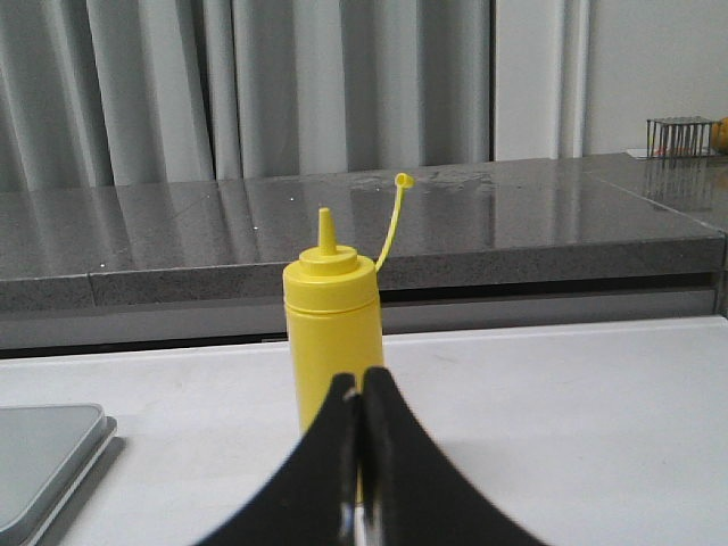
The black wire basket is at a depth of 1.064 metres.
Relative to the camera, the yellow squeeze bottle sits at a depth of 0.338 metres.
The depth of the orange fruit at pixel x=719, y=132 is 1.056 metres.
